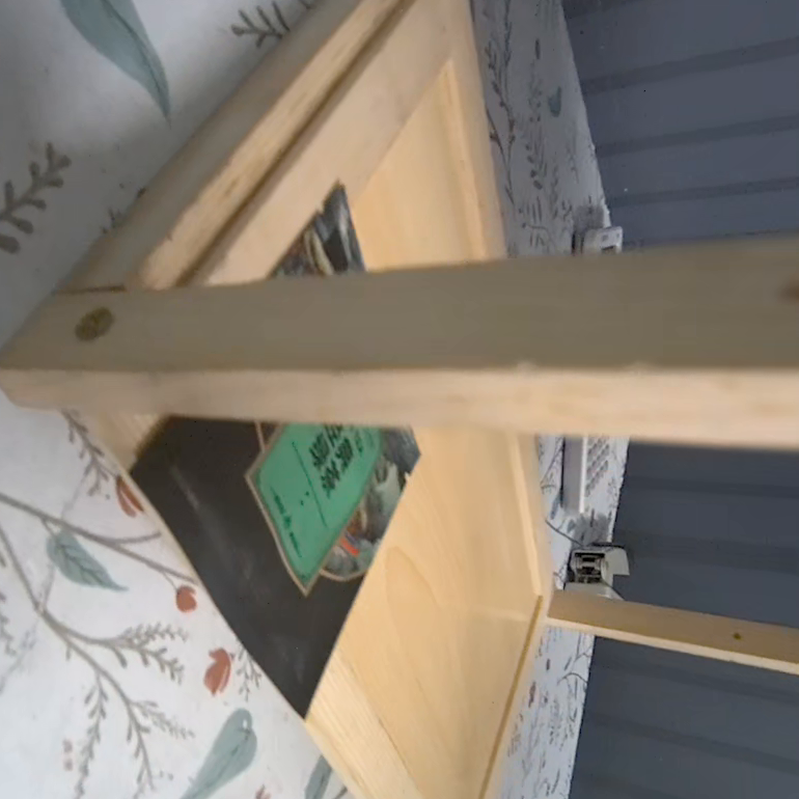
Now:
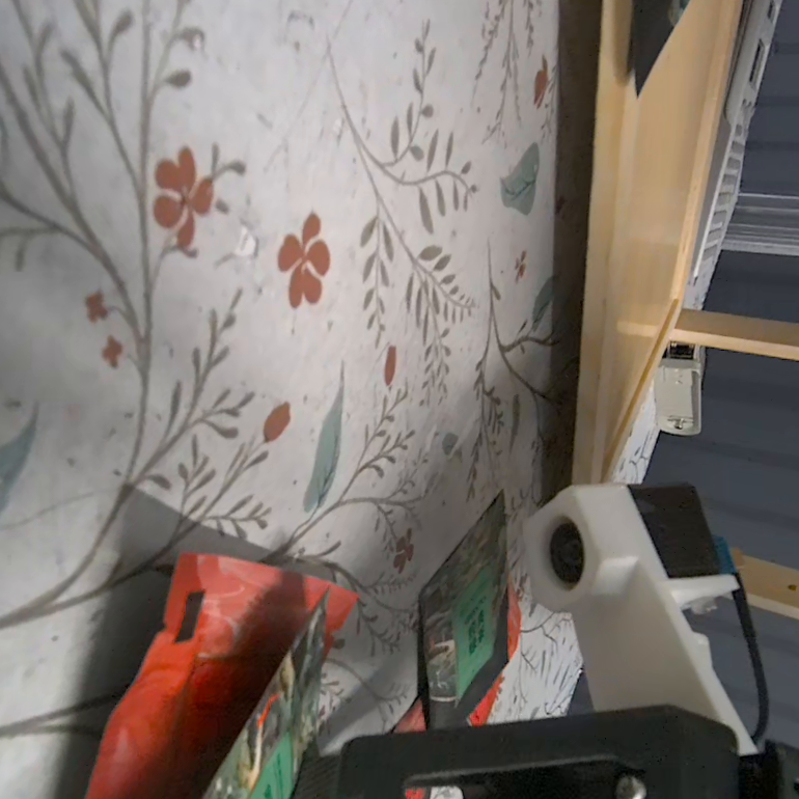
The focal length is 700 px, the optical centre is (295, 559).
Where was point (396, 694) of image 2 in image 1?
out of view
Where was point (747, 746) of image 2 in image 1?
out of view
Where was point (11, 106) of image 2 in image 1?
out of view
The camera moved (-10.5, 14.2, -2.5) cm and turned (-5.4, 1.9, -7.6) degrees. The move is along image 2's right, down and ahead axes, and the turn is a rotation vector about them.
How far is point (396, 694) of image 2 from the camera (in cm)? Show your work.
In image 1: out of view, so can't triangulate
Estimated depth ~ 25.7 cm
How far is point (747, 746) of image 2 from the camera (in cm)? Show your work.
In image 1: out of view, so can't triangulate
Estimated depth ~ 18.3 cm
